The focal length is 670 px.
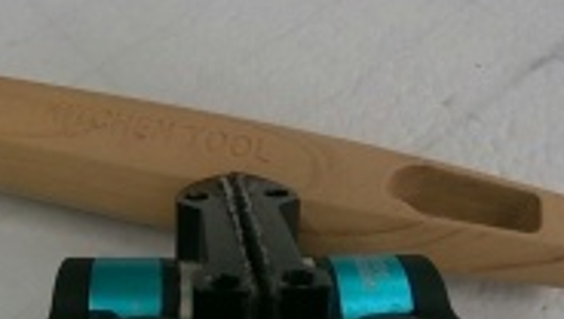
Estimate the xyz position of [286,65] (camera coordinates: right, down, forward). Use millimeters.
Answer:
(0, -19, 139)

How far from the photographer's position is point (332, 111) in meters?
0.132

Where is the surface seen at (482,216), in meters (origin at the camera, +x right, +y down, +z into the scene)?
(0.028, 0.008, 0.101)

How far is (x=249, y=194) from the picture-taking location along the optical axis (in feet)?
0.289

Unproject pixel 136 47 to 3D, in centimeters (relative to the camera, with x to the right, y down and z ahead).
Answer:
(-3.2, -2.4, 14.3)

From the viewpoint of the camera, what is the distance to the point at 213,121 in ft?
0.326

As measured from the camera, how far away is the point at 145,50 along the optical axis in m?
0.142

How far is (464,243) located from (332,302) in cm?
2.8

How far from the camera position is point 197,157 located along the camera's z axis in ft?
0.317

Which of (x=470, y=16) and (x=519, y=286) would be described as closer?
(x=519, y=286)

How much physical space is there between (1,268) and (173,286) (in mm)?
50

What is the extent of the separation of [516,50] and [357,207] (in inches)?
2.63

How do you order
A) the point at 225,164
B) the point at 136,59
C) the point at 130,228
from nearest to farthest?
the point at 225,164 < the point at 130,228 < the point at 136,59

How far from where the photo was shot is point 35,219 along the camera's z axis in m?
0.118

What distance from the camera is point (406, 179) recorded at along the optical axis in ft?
0.319

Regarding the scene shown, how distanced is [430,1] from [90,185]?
83 mm

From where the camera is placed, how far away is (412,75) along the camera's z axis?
0.453ft

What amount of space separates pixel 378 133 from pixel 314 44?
26mm

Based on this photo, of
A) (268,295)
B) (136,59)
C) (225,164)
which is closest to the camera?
(268,295)

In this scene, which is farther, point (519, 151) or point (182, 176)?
point (519, 151)

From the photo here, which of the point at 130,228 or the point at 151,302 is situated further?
the point at 130,228

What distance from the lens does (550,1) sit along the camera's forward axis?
150 millimetres
